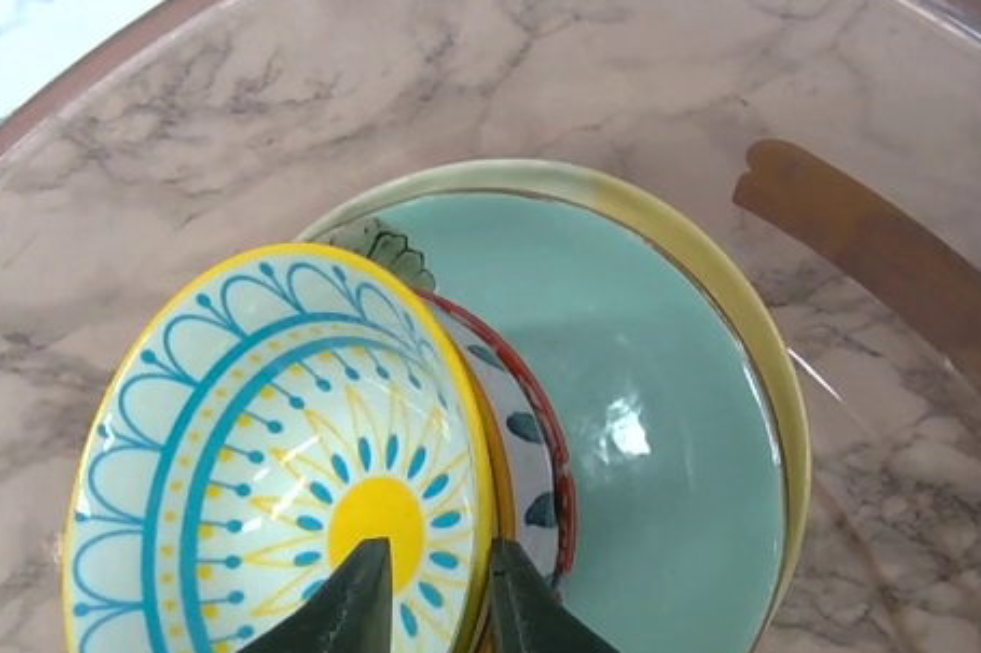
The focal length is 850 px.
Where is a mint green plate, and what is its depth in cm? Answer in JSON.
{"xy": [652, 384], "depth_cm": 26.4}
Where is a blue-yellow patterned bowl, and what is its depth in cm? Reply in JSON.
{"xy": [287, 421], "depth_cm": 20.4}
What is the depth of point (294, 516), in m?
0.205
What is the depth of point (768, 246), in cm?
33.6
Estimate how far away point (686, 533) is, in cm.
26.0
